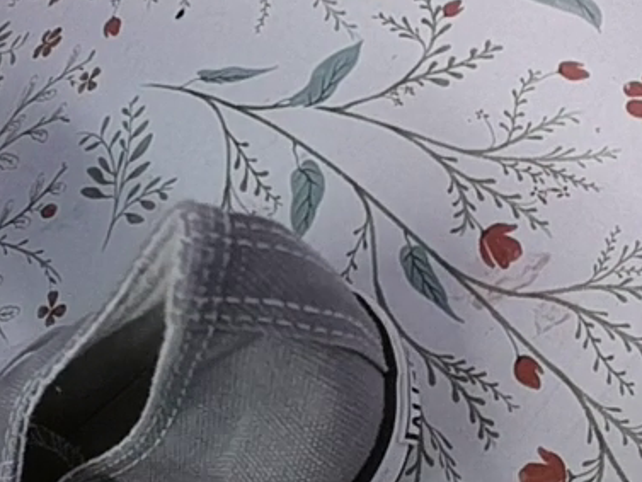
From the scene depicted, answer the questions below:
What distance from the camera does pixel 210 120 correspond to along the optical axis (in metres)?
0.181

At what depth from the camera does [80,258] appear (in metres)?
0.181

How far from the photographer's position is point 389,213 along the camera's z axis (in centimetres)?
15.1

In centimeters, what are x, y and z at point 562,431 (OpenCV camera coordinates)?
(5.6, 4.2, 11.9)

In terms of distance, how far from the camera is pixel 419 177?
0.151 metres

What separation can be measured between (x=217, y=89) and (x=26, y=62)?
11.5cm

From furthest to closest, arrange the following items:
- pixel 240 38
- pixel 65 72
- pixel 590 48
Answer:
1. pixel 65 72
2. pixel 240 38
3. pixel 590 48

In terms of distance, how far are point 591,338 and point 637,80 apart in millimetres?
72

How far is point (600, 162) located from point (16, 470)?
15.3cm

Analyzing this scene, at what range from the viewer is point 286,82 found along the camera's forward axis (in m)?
0.176

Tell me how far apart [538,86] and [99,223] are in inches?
5.59

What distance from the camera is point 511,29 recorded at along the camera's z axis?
0.515 feet

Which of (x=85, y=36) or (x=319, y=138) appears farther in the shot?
(x=85, y=36)

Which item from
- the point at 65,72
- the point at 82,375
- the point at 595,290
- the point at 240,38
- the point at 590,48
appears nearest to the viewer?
the point at 82,375

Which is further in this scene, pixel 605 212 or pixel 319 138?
pixel 319 138

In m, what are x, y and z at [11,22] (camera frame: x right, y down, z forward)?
(-0.153, -0.115, 0.252)

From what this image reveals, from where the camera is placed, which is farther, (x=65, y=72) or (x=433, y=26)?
(x=65, y=72)

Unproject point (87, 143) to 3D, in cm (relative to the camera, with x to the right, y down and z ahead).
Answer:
(-8.4, -3.7, 19.8)

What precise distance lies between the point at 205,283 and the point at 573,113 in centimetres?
11.0

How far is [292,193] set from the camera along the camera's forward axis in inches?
6.39

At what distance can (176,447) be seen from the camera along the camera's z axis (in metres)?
0.094

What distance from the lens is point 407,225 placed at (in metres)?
0.148

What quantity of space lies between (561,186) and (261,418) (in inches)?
3.69
